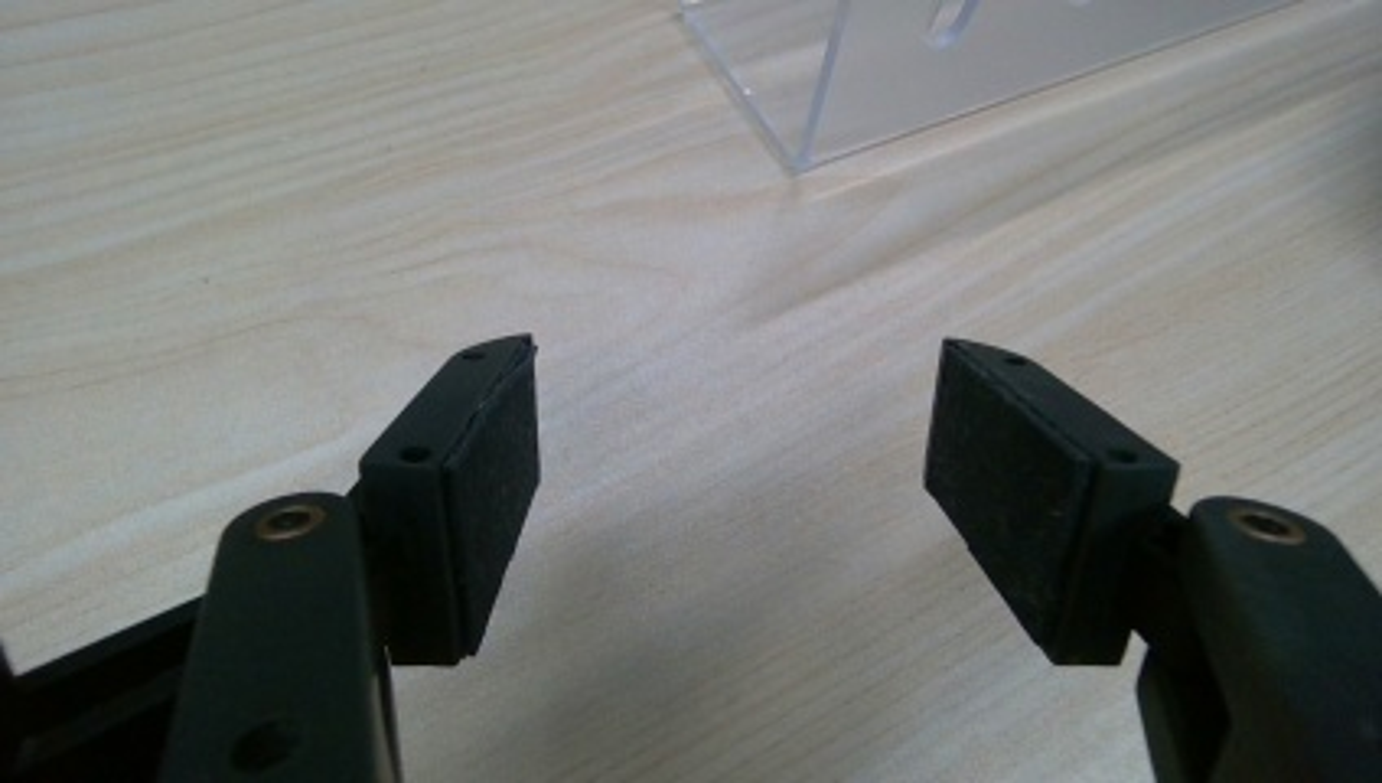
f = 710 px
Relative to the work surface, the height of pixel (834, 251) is 0 centimetres.
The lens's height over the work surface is 13 centimetres.
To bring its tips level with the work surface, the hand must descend 3 centimetres.
